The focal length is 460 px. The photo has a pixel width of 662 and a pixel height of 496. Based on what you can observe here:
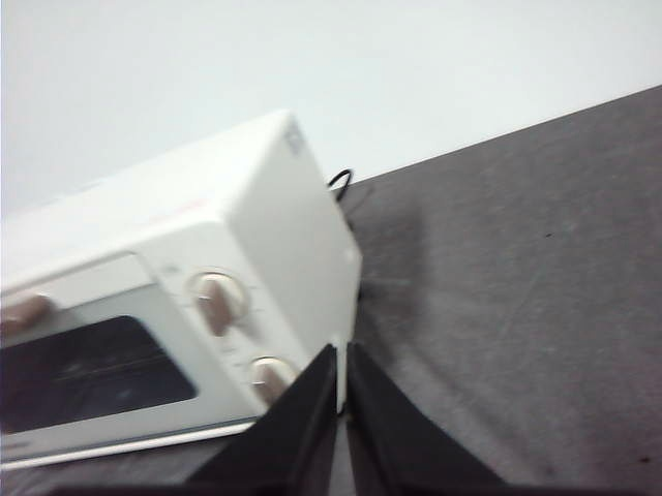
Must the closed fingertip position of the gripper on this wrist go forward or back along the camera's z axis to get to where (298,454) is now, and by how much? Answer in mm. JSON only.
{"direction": "back", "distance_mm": 50}

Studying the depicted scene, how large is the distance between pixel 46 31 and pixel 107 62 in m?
0.09

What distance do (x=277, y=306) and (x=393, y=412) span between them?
0.21 metres

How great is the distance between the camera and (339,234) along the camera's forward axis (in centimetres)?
44.6

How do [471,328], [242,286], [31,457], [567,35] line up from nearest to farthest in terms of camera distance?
1. [242,286]
2. [471,328]
3. [31,457]
4. [567,35]

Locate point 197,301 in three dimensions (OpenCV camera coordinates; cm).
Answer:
(-8.3, 3.2, 27.2)

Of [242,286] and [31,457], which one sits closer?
[242,286]

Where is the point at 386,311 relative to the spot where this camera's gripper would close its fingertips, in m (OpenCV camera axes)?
(0.045, 0.035, 0.337)

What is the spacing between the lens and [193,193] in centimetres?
30.7

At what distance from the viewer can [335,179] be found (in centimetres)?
68.8

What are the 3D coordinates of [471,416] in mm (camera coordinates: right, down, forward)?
(92, 120, 328)

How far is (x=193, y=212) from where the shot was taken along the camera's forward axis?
274mm

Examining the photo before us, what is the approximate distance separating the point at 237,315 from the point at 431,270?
0.829 feet

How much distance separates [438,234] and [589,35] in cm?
33.7

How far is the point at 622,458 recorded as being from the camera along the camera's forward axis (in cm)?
26.8

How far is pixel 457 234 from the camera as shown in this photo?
525 millimetres

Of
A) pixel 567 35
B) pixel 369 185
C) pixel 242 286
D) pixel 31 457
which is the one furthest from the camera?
pixel 369 185

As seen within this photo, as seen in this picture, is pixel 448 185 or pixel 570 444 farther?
pixel 448 185

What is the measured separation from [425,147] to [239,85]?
29.4 cm

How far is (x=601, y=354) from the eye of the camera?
329mm

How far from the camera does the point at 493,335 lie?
1.252 ft

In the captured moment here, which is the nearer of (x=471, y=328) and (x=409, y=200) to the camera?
(x=471, y=328)

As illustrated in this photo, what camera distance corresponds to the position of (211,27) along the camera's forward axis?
0.65 metres

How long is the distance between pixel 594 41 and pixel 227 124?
1.723 ft

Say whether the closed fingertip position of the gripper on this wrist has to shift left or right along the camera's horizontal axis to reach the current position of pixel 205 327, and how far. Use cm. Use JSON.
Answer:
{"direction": "left", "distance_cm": 8.8}

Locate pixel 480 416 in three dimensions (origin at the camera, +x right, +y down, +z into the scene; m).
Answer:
(0.098, 0.119, 0.326)

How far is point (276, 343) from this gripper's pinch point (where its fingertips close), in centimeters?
19.0
